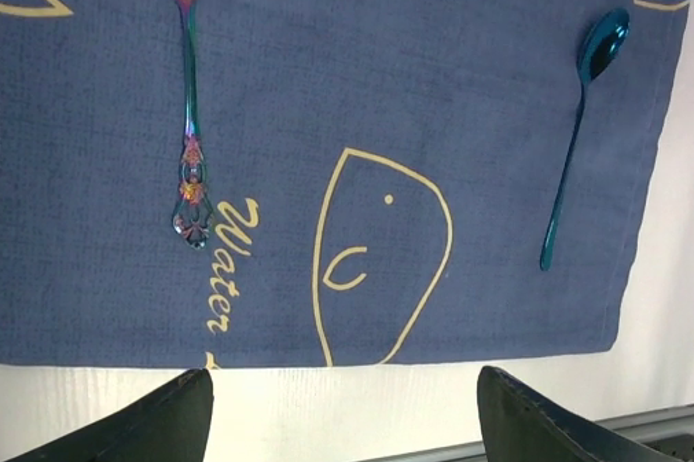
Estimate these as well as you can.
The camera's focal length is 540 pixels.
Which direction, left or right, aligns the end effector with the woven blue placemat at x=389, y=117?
I'd say right.
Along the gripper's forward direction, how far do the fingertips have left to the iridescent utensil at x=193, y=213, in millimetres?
168 millimetres forward.
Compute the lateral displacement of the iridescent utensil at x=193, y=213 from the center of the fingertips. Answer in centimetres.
Best guess: 9.0 centimetres to the left.
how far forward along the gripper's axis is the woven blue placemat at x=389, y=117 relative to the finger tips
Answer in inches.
Looks like 9.9 inches.
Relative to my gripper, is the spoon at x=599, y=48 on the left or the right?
Right, no doubt.
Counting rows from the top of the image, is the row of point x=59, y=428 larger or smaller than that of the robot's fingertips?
The row number is larger for point x=59, y=428.
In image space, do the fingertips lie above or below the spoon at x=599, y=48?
The fingertips appear below the spoon at x=599, y=48 in the photo.
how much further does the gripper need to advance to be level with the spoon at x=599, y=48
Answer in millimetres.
348 millimetres or so.
